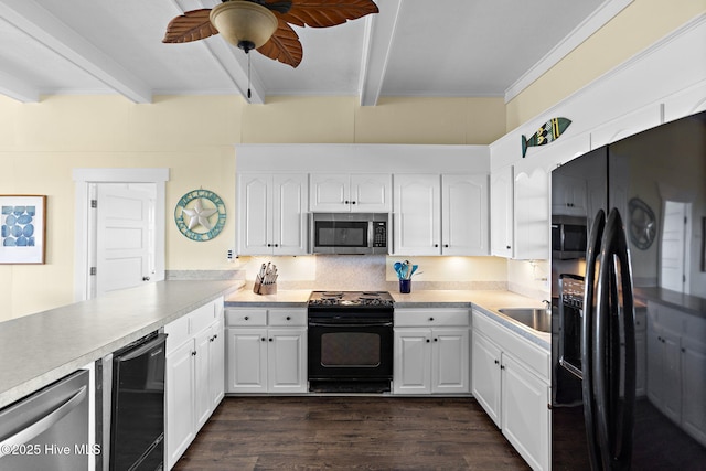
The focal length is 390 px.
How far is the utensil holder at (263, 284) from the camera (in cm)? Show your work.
Edge pixels: (253, 285), (277, 285)
Physical span ≈ 21.8 cm
Span in the image = 277 - 253 = 24 px
Distance from the camera = focal length · physical span / span in the image = 390 · 21.8 / 24 = 354.2 cm
